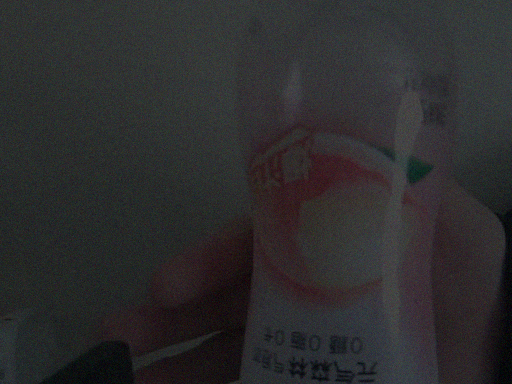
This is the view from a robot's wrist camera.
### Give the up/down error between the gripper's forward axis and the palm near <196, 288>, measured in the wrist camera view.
Up: 0.1cm

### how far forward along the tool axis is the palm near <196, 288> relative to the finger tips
4.7cm

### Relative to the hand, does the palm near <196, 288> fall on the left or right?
Left

